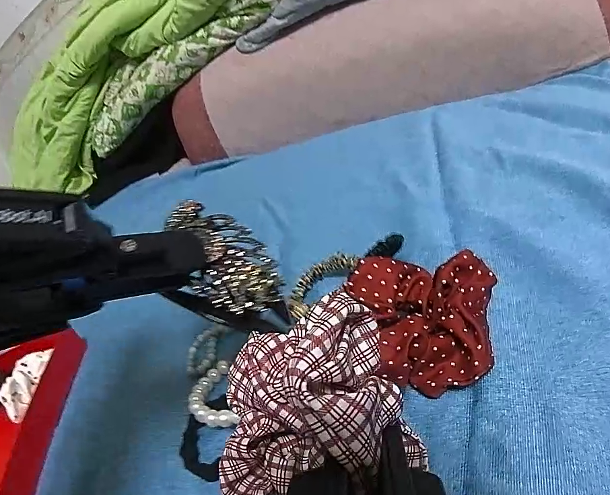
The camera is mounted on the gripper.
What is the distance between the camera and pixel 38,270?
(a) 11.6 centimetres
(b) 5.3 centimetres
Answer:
(a) 11.6 centimetres
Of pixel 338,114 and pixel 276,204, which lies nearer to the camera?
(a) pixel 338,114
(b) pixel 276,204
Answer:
(b) pixel 276,204
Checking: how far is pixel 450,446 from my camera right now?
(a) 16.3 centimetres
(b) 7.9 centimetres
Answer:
(a) 16.3 centimetres
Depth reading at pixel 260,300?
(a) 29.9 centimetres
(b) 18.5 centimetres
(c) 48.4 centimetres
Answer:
(b) 18.5 centimetres
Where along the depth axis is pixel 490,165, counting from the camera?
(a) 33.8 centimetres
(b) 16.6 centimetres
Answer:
(a) 33.8 centimetres
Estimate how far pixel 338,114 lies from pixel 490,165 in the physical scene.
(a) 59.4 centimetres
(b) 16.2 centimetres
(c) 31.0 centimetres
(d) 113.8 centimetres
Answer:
(c) 31.0 centimetres
